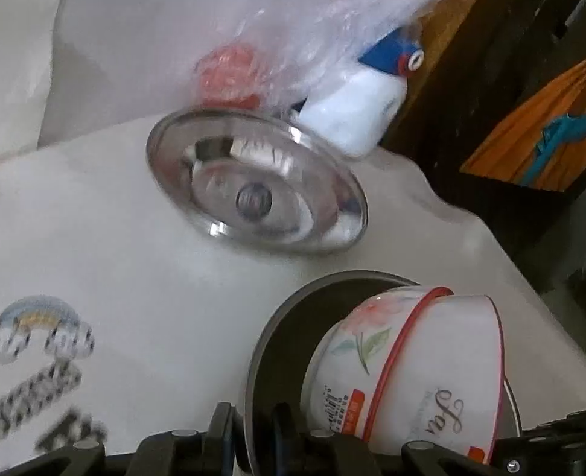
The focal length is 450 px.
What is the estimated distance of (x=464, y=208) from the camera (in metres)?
0.967

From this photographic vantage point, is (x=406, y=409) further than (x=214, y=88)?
No

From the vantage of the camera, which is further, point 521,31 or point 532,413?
point 521,31

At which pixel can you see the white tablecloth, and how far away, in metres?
(71, 265), 0.240 metres

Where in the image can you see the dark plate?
(273,338)

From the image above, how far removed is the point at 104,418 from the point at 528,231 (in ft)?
4.500

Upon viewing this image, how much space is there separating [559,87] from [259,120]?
0.693m

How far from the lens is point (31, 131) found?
0.922 feet

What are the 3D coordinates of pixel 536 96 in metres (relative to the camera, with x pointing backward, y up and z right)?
(-0.739, 0.283, 0.460)

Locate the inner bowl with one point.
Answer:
[445,374]

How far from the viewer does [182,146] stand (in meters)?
0.320

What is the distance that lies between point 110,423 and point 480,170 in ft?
2.823

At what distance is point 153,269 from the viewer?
26.4cm

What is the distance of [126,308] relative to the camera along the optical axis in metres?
0.236

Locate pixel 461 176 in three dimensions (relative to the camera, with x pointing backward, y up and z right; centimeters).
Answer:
(-85.3, 13.0, 33.4)

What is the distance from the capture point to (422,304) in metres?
0.136

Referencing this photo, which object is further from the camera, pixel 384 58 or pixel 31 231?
pixel 384 58

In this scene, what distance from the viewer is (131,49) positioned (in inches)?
12.62

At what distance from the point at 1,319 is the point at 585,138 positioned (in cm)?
122.2

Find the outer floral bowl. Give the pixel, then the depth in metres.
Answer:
[349,368], 0.124 metres

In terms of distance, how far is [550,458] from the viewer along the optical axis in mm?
122
